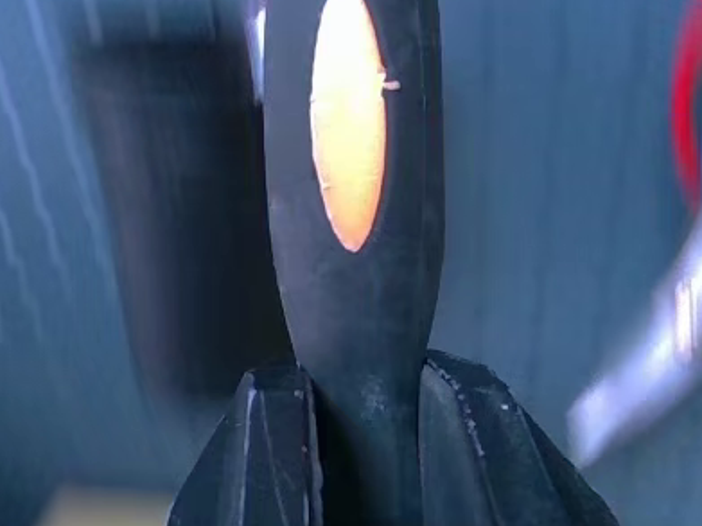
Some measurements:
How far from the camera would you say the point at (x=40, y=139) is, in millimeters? about 315 millimeters
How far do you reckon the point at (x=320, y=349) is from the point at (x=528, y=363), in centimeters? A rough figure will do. about 24 centimeters
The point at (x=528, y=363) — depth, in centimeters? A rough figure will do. about 31 centimeters
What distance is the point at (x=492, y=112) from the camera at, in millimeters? about 264 millimeters
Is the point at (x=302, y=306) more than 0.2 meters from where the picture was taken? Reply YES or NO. NO
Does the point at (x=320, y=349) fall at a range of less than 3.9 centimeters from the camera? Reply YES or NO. NO
